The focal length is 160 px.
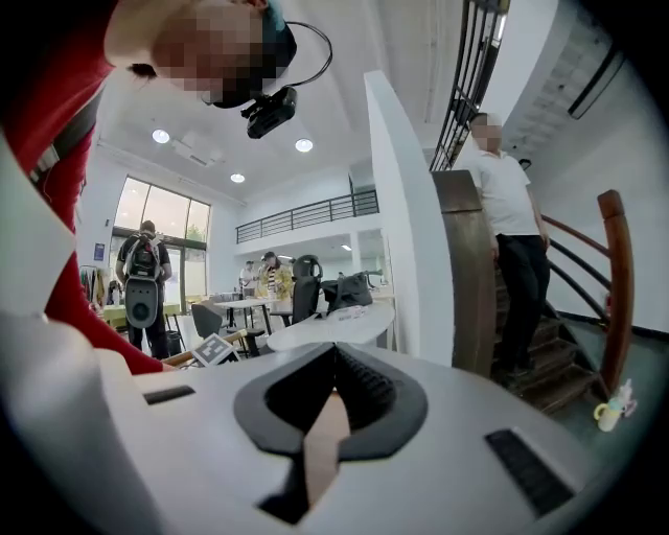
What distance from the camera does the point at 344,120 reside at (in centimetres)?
355.7

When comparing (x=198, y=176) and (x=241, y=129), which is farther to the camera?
(x=198, y=176)

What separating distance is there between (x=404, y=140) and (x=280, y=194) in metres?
5.850

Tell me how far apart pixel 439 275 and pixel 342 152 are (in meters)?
5.566

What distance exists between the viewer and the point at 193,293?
414.4 cm

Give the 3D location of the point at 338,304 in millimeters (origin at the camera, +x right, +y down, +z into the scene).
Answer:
(25, 266, 1036)

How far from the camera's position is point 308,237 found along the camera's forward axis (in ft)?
15.820

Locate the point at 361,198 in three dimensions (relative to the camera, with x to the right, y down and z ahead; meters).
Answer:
(0.841, -2.118, 4.710)

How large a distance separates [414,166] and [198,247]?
643.6 cm

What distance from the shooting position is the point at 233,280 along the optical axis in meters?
5.299

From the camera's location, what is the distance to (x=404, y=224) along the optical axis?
51.8cm

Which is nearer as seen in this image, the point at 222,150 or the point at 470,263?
the point at 470,263

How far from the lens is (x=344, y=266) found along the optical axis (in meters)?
5.549

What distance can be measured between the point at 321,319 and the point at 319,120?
5.111 meters

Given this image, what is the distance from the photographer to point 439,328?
38.3cm

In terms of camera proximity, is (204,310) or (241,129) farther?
(241,129)

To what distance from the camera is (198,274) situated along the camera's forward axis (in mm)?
4383

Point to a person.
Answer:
(511, 261)
